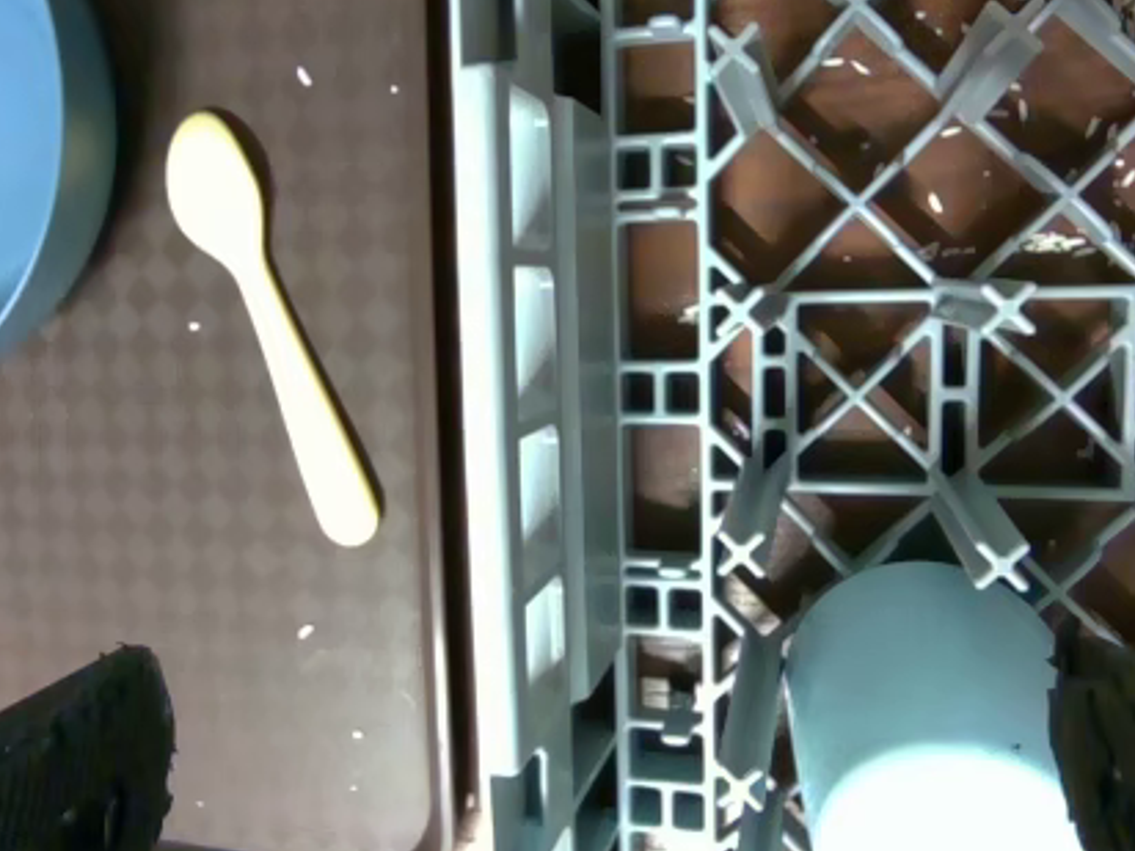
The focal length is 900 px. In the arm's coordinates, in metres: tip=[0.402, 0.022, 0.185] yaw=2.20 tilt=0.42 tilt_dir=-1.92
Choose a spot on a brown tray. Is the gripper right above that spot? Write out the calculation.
Brown tray: pixel (64, 519)
Going straight down, the gripper lands at: (727, 482)
Gap right in the image ≈ -0.262 m
Gap up in the image ≈ -0.037 m
Image right, in the arm's axes = (cos(yaw), sin(yaw)) = (cos(2.20), sin(2.20)) = (-0.589, 0.808)
Image up, in the arm's axes = (-sin(yaw), cos(yaw)) = (-0.808, -0.589)
Move = gap right * image right + gap up * image up = -0.262 * (-0.589, 0.808) + (-0.037) * (-0.808, -0.589) = (0.184, -0.190) m
Target = tip + move = (0.402, 0.022) + (0.184, -0.190) = (0.586, -0.168) m
Length of the move = sqrt(0.184^2 + (-0.190)^2) = 0.264 m
Lined up (within 0.02 m)? 0.264 >= 0.02, so no
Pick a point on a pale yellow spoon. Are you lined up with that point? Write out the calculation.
Pale yellow spoon: pixel (210, 185)
Going straight down, the gripper lands at: (727, 482)
Gap right in the image ≈ -0.183 m
Gap up in the image ≈ 0.088 m
Image right, in the arm's axes = (cos(yaw), sin(yaw)) = (cos(2.20), sin(2.20)) = (-0.589, 0.808)
Image up, in the arm's axes = (-sin(yaw), cos(yaw)) = (-0.808, -0.589)
Move = gap right * image right + gap up * image up = -0.183 * (-0.589, 0.808) + 0.088 * (-0.808, -0.589) = (0.037, -0.200) m
Target = tip + move = (0.402, 0.022) + (0.037, -0.200) = (0.439, -0.178) m
Length of the move = sqrt(0.037^2 + (-0.200)^2) = 0.203 m
Lined up (within 0.02 m)? 0.203 >= 0.02, so no
